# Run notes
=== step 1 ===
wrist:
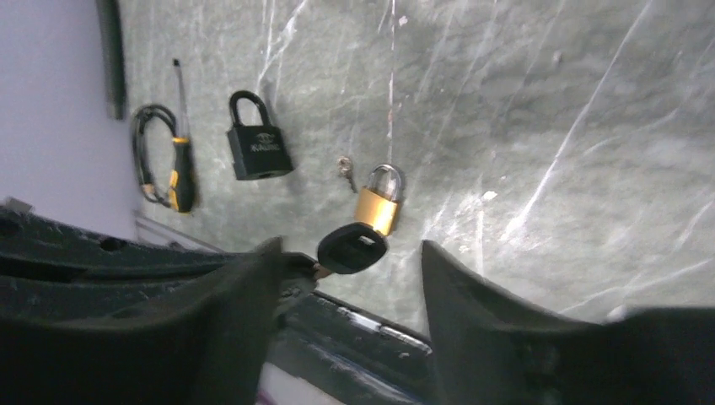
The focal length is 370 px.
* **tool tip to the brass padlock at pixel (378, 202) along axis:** 4.4 inches
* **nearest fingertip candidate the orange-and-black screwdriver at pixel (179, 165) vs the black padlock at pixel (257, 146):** the black padlock
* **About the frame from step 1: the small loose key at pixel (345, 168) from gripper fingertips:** 7.4 inches
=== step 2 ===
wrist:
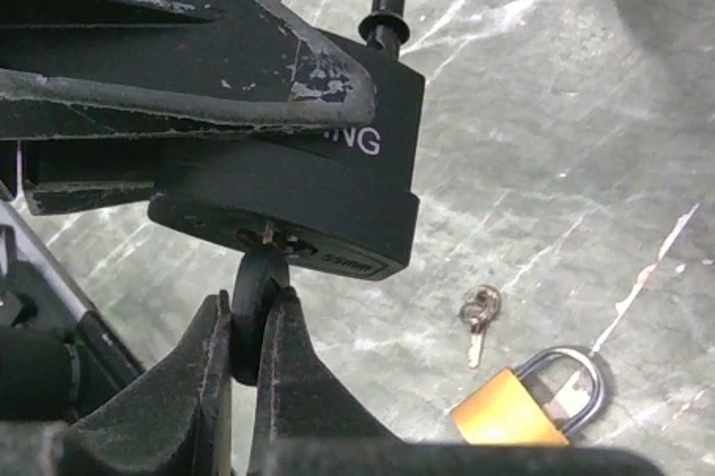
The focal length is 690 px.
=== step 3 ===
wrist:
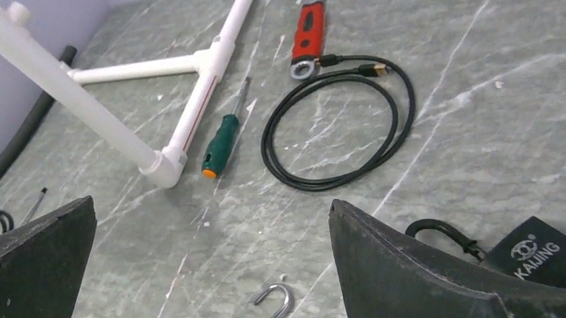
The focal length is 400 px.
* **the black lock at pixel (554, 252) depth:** 10.0 inches
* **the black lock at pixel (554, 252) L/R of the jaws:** right
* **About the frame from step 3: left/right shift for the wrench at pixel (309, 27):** 4.4 inches to the right
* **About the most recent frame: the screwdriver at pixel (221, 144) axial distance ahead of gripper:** 9.0 inches
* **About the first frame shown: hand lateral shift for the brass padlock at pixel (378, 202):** 0.7 inches to the right
